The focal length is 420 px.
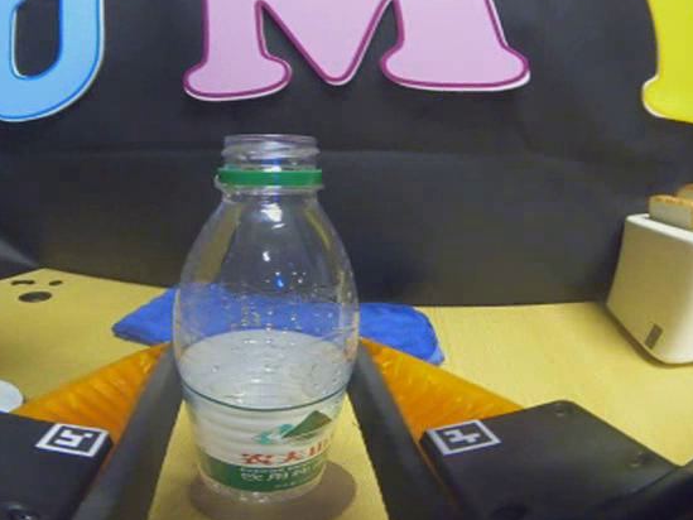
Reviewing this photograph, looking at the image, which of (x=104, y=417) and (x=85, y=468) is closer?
(x=85, y=468)

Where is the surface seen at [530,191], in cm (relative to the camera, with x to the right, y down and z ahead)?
(26.5, -10.3, 54.3)

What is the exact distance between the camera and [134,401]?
0.098 metres

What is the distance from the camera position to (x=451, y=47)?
0.466 m

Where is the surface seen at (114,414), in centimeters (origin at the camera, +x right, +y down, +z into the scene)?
(-5.8, 4.8, 9.0)

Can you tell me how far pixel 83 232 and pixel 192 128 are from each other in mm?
255

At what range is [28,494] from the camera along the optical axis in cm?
4.6

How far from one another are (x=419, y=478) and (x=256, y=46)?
556 millimetres

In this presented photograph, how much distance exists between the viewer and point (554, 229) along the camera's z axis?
1.845ft

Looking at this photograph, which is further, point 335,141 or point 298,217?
point 335,141

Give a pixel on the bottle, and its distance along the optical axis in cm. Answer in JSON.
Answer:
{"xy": [265, 331], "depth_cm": 11.5}

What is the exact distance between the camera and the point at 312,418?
0.125 meters

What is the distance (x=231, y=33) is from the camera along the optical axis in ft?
1.520

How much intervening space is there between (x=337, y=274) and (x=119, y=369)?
0.258 feet

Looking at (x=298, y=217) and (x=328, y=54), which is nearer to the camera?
(x=298, y=217)

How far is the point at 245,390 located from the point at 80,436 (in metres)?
0.054

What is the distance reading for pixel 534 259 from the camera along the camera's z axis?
1.907ft

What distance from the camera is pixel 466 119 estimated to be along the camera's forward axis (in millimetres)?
508
